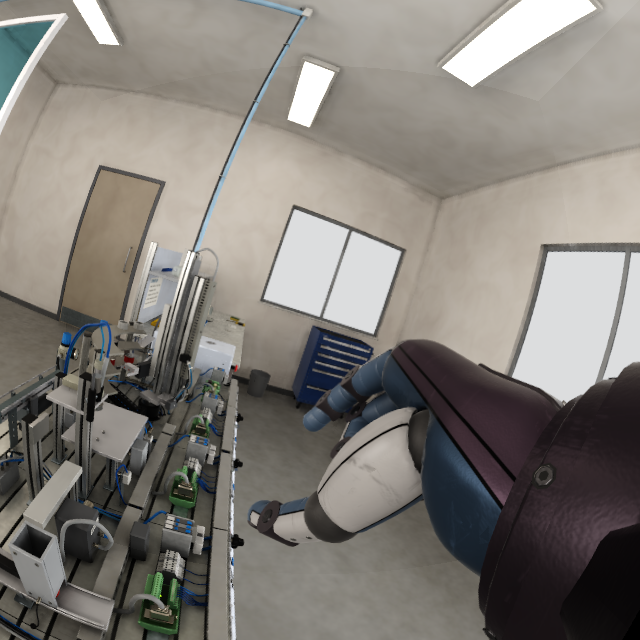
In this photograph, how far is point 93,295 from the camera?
3355 millimetres

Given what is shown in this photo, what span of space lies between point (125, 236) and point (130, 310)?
0.91 meters

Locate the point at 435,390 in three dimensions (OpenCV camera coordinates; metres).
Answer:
(0.029, 0.018, 0.076)

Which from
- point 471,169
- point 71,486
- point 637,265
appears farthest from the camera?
point 471,169

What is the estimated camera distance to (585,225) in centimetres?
180.7

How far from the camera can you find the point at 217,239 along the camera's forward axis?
3.62 meters

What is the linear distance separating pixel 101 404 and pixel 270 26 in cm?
265.1

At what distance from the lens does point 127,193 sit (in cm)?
326.9

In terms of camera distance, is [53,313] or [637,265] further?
[53,313]

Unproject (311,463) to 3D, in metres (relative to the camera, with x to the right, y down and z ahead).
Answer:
(-0.072, 1.212, 2.550)

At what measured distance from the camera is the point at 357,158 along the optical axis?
3808mm

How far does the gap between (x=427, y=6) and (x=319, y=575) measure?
10.593 ft

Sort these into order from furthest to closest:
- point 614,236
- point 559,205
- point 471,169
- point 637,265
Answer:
point 471,169 > point 559,205 > point 614,236 > point 637,265

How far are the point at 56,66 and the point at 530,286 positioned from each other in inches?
235.39

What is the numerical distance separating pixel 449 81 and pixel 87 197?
162.25 inches

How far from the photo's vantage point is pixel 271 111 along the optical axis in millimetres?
3148

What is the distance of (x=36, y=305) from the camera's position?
317.2 cm

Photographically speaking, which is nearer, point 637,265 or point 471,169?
point 637,265

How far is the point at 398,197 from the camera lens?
3998 mm

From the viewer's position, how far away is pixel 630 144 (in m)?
1.32

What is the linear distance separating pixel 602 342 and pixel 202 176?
423.5cm

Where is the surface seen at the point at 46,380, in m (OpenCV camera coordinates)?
(-0.767, 0.170, 0.669)
